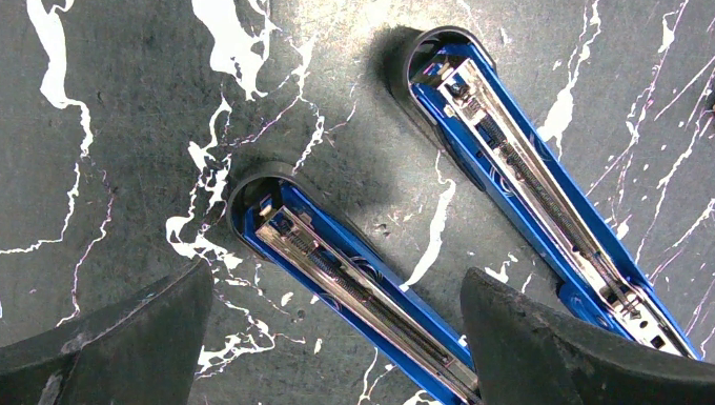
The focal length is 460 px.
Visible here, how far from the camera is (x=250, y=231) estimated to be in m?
0.15

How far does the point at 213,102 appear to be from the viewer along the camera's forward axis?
15.2cm

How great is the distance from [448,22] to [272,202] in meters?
0.09

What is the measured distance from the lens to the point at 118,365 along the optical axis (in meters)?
0.09

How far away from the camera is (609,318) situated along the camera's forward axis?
0.20 m

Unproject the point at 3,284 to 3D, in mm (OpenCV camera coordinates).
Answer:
(-128, 30, 157)

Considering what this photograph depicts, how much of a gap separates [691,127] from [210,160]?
19.9cm

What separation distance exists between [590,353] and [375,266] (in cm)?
9.2

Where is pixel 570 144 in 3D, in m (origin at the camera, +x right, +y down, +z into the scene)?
(0.087, -0.023, 0.189)

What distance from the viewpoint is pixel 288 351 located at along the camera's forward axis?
0.637 feet

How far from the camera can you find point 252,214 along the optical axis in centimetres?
14.8

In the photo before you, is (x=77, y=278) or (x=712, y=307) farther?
(x=712, y=307)

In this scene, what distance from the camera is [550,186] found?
16.2 centimetres

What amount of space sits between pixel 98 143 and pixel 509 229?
0.532 feet

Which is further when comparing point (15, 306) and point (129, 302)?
point (15, 306)

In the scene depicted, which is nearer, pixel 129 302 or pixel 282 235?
pixel 129 302

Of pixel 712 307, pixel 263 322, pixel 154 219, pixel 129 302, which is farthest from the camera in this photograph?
pixel 712 307

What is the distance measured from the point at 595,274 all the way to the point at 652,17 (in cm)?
10.1

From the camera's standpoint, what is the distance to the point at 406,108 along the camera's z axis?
16.4cm

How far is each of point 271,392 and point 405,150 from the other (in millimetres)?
122

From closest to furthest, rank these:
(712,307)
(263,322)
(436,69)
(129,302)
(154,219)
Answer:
(129,302) < (436,69) < (154,219) < (263,322) < (712,307)

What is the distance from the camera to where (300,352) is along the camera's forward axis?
0.20 m

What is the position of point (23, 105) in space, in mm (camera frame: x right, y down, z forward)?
(-105, -31, 139)
